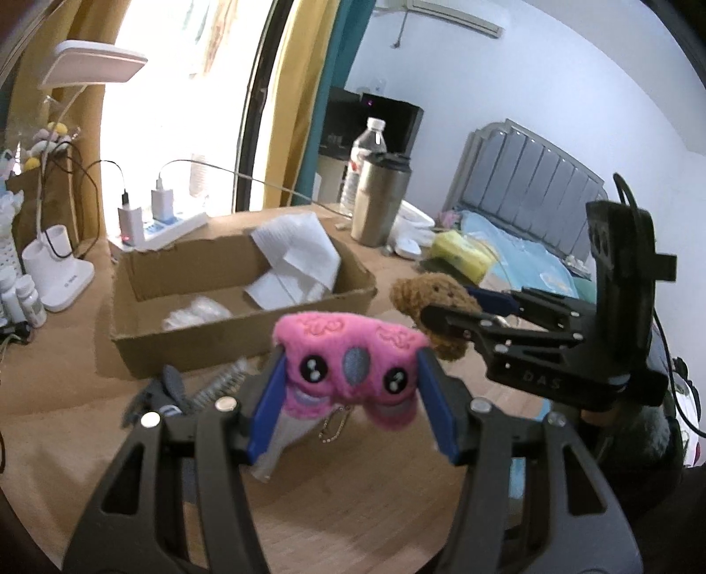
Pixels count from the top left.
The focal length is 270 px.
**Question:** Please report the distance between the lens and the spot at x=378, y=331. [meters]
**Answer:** 0.116 m.

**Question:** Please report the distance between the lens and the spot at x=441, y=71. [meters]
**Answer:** 1.553 m.

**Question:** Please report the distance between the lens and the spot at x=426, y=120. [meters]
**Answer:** 1.798 m.

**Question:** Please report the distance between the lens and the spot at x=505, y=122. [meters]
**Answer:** 1.601 m.

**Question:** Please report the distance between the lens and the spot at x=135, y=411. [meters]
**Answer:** 0.141 m.

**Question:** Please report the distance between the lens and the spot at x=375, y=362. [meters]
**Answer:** 0.110 m.

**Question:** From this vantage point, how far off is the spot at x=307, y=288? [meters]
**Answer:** 0.319 m.

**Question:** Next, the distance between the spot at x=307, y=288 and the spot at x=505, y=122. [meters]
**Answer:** 2.225 m.

